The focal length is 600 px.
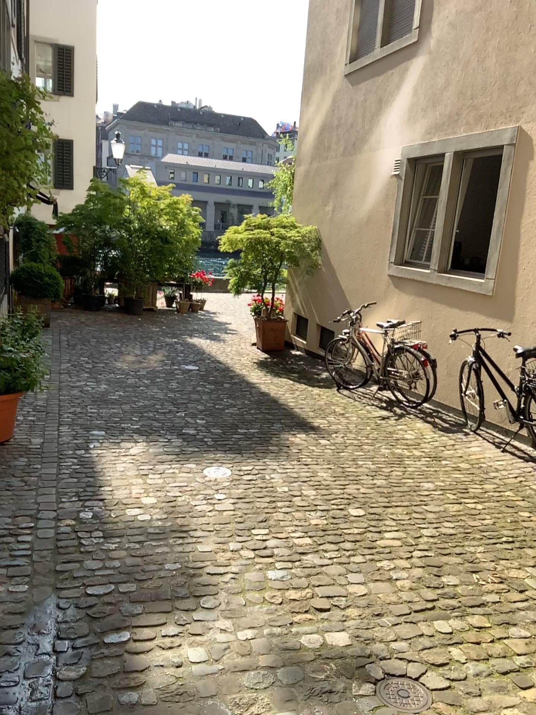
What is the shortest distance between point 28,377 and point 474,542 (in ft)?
10.8

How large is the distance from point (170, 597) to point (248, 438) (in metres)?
2.45

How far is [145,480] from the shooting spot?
12.4 feet

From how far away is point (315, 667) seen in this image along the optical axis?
214 centimetres

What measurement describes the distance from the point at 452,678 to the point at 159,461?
252 cm

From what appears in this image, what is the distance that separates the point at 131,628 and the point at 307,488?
175cm

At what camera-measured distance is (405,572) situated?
286 cm

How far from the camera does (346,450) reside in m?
4.71

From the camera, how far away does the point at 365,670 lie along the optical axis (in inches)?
84.4

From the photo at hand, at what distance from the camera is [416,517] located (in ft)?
11.5

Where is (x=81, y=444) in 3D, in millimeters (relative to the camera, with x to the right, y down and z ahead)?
(-1386, 653, 4383)

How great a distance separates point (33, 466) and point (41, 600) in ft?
5.27

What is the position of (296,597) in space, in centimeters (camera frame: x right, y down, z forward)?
(12, 105, 258)

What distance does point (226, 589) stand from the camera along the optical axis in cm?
260

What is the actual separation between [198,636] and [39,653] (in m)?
0.57

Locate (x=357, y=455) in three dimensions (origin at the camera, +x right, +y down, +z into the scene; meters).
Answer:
(0.68, 0.77, 4.58)

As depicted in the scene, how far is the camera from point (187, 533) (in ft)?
10.1

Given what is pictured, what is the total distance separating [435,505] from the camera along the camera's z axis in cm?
370
